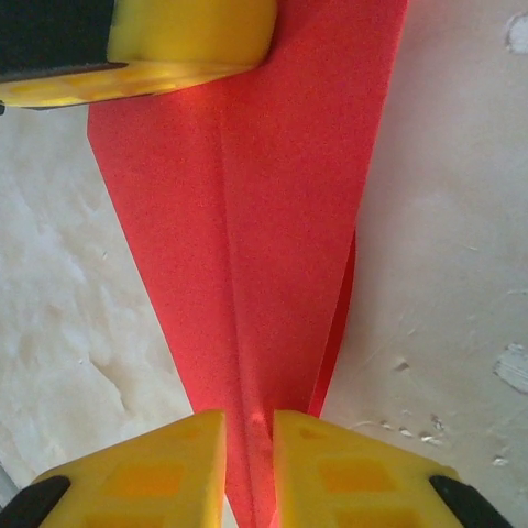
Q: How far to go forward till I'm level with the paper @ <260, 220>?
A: roughly 1.1 inches
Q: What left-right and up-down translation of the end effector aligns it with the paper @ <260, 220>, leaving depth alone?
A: right by 0.1 inches, up by 1.5 inches
